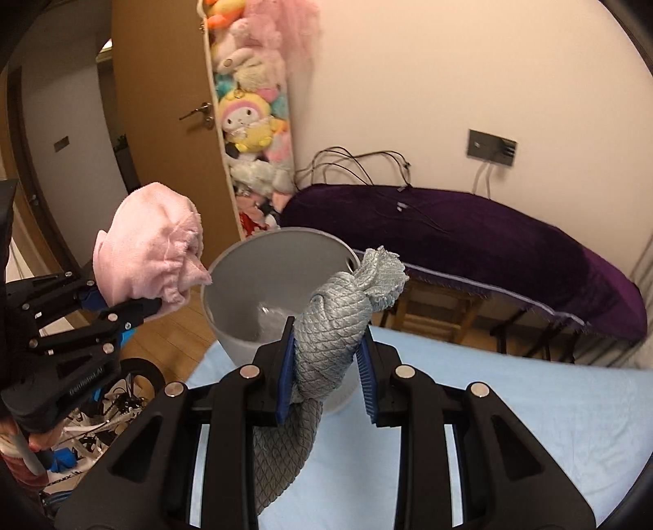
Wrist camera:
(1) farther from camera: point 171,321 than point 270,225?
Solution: yes
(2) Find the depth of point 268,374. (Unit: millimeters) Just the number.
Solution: 77
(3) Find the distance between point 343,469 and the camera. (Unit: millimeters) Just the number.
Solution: 338
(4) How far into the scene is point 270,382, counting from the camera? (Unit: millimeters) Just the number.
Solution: 73
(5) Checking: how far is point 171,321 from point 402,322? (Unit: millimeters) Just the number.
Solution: 1243
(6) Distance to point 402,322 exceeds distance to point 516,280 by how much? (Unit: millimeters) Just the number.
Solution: 421
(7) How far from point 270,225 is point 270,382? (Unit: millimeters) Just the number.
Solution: 868
